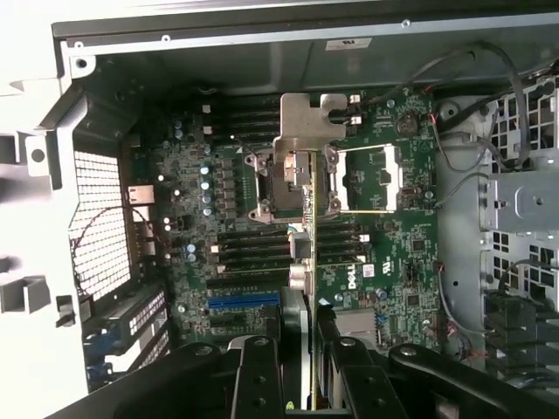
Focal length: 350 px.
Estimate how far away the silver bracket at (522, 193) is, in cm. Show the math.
Real size ≈ 4.8 cm
Endpoints: (522, 172), (522, 231)
Apparent size = 231 − 172 = 59 px
Distance = focal length × real size ÷ apparent size = 350 × 4.8 ÷ 59 = 28.5 cm
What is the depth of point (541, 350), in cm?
28.9
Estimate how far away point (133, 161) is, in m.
0.337
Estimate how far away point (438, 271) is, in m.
0.341
